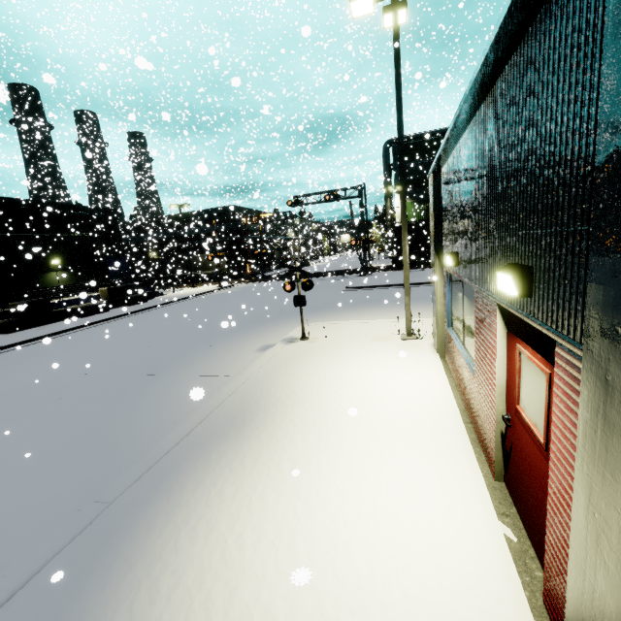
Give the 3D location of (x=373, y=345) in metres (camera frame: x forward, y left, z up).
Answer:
(10.01, -2.02, -1.14)

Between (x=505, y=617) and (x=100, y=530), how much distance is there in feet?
14.9

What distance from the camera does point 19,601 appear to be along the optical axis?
320 centimetres

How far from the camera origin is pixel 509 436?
3900 mm

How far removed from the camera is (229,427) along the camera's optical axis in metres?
6.08

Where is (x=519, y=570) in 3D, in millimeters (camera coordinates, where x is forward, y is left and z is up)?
(3131, -2108, -2617)

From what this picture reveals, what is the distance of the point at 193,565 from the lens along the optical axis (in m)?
3.38

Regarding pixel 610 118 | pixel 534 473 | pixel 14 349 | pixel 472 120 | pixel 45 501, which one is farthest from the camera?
pixel 14 349

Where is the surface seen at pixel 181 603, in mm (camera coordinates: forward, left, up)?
(3020, 1250, -2845)

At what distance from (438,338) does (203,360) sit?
7.91 meters

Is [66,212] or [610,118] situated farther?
[66,212]

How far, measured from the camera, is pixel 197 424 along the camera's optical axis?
6.27 meters

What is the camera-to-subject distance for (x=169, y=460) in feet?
17.2

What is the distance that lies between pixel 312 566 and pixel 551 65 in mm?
4865

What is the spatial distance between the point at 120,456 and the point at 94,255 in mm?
28153

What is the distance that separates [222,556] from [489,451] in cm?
375

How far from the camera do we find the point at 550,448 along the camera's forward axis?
255cm

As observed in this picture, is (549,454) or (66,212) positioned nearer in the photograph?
(549,454)

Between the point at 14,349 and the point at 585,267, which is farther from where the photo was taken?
the point at 14,349

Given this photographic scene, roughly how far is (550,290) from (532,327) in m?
0.80

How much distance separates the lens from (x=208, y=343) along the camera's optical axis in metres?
13.5

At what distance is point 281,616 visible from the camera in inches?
111

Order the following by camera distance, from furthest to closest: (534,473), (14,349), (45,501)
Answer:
1. (14,349)
2. (45,501)
3. (534,473)
